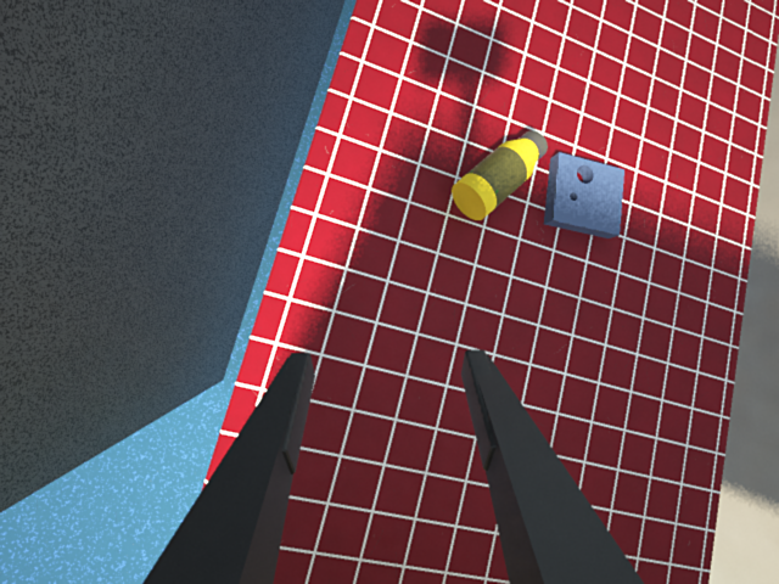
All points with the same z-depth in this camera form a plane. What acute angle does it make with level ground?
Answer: roughly 12 deg
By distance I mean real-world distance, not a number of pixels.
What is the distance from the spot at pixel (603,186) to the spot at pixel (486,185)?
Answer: roughly 159 mm
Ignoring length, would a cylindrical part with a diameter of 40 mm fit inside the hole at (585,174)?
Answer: no
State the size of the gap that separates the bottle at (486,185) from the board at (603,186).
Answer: roughly 24 mm
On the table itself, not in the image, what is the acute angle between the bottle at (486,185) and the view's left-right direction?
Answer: roughly 42 deg
